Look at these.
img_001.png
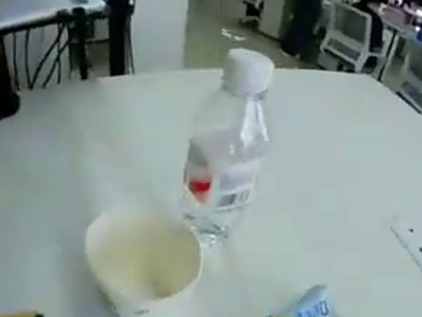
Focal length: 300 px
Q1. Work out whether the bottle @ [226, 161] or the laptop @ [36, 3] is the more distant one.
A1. the laptop

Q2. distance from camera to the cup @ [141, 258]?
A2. 20.6 centimetres

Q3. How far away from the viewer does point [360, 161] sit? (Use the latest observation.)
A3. 46.1 centimetres

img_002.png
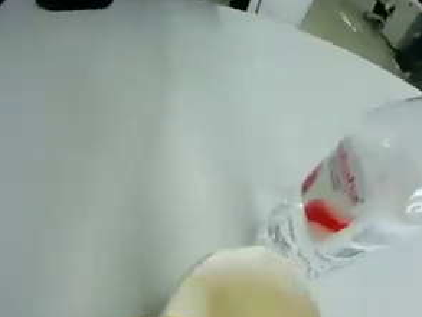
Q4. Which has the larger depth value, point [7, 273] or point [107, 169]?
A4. point [107, 169]

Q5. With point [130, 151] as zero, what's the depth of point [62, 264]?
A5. -6.1 centimetres

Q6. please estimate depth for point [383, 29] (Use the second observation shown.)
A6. 323.8 centimetres

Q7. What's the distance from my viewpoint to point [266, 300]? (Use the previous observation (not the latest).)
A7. 24.4 centimetres

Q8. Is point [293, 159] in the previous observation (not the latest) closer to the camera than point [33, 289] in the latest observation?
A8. no

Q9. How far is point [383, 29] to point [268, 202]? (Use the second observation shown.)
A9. 415.5 centimetres

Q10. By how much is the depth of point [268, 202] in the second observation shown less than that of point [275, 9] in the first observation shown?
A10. 341.2 centimetres

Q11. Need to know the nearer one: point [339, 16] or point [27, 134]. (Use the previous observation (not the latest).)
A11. point [27, 134]

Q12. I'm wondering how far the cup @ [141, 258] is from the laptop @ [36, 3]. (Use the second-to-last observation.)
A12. 45.9 centimetres

